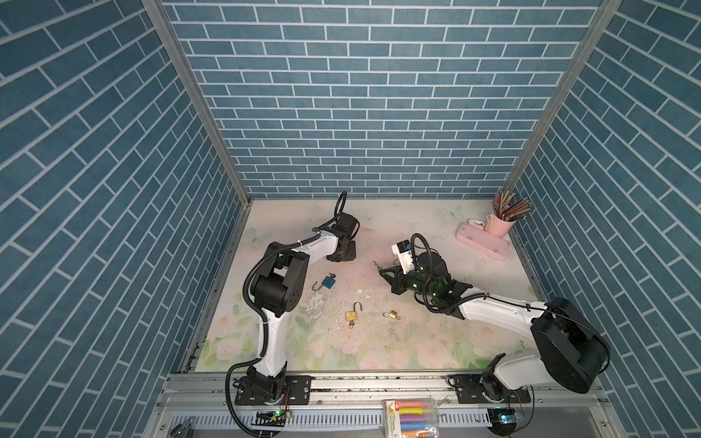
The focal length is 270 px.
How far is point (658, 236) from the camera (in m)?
0.608
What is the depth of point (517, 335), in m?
0.857
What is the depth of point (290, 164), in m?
1.125
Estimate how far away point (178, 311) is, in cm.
81.6
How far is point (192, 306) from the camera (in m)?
0.894
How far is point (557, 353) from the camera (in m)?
0.434
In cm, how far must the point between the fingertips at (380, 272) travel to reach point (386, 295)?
14.0
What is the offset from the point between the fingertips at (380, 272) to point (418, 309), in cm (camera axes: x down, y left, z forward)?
13.7, -13.1, 6.4
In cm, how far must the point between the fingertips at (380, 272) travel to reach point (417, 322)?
21.3
